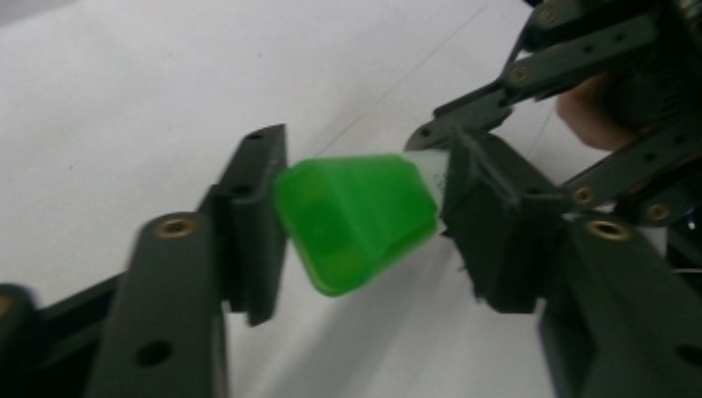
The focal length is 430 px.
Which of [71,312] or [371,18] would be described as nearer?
[71,312]

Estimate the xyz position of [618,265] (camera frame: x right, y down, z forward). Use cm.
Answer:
(4.3, 1.1, 6.8)

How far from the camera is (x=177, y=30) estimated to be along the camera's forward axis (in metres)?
0.21

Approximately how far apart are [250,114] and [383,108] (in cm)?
7.9

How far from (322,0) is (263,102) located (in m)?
0.12

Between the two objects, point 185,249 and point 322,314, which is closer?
point 185,249

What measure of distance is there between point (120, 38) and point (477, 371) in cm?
21.9

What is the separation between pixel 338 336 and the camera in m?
0.16

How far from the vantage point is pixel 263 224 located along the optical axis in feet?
0.27

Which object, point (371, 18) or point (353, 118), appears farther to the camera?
point (371, 18)

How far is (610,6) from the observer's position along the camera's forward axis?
14.4cm

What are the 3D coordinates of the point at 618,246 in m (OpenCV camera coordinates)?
(0.045, 0.008, 0.073)

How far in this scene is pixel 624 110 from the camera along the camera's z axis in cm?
16.9

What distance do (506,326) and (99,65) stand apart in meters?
0.22

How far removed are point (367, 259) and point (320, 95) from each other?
6.18 inches

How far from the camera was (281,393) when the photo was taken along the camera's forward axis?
140 mm

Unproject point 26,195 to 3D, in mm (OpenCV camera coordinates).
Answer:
(-113, -1, 143)

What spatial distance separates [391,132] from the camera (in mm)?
234

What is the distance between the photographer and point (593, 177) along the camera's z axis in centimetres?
14.1

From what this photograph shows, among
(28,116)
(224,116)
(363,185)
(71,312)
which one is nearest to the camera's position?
(71,312)

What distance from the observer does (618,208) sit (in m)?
0.14

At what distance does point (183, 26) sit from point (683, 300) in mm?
230

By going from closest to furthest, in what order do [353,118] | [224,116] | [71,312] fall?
[71,312] → [224,116] → [353,118]
